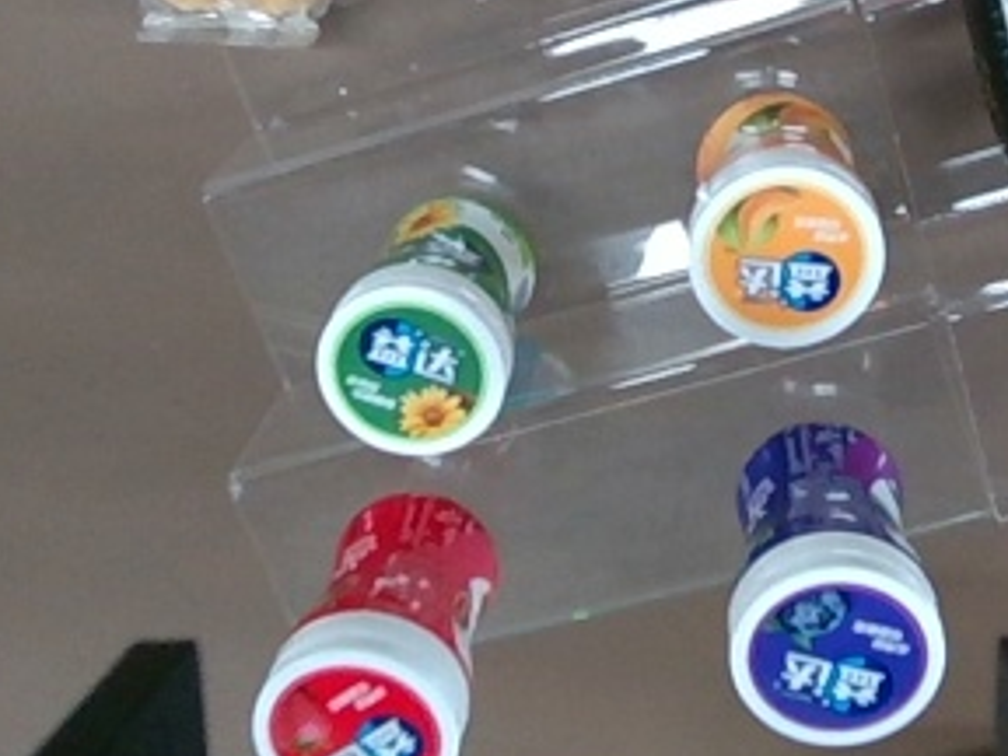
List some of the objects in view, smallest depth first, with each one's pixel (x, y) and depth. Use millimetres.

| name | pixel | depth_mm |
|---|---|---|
| white round object | [796, 565] | 341 |
| white round object | [792, 162] | 369 |
| white round object | [463, 313] | 382 |

